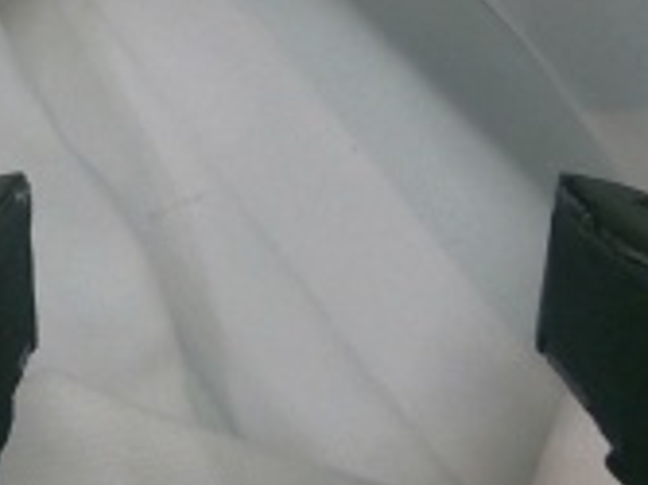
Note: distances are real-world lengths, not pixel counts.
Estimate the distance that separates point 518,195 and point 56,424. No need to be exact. Best guess: 14cm.
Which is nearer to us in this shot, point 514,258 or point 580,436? Point 580,436 is closest.
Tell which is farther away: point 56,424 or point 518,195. Point 518,195, it's more distant.
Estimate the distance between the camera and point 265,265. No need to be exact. Looks like 21cm.
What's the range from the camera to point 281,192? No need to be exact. 22cm from the camera.
